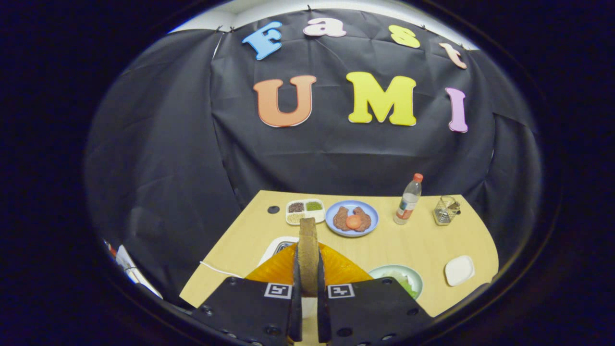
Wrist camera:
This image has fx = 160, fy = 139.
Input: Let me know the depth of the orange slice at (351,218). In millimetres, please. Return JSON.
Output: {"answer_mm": 541}
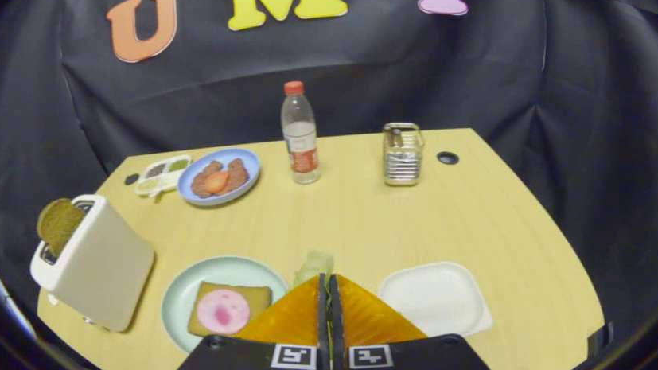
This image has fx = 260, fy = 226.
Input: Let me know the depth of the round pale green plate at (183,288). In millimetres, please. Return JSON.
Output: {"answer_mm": 315}
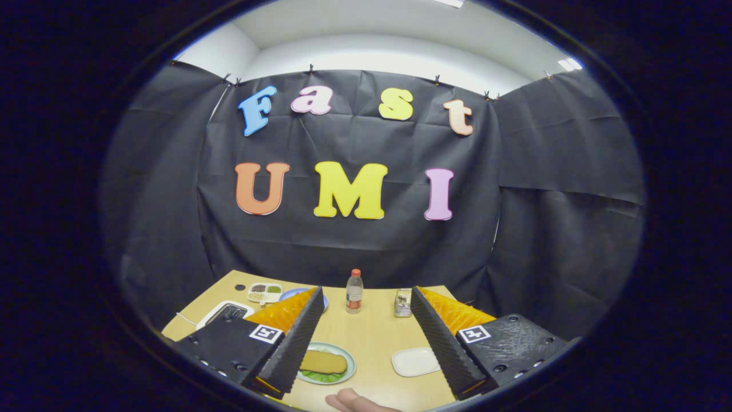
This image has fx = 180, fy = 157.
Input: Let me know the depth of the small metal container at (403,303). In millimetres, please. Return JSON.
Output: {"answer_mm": 624}
